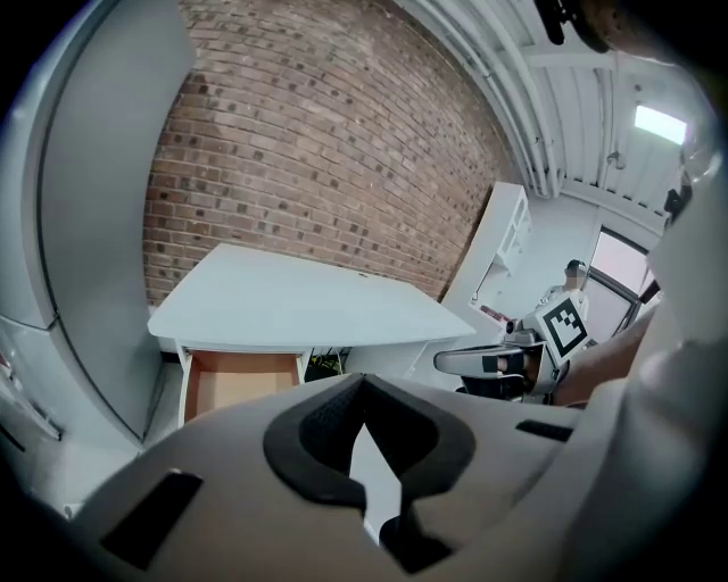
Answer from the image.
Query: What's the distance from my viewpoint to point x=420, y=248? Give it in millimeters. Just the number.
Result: 1241
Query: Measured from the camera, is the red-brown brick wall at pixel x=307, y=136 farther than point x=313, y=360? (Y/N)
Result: N.
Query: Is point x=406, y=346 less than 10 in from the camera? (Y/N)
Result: N.
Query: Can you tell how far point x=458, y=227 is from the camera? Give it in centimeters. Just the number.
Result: 135.9
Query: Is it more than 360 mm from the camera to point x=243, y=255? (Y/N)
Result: Y.
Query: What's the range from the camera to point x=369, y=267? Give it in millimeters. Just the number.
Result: 1101
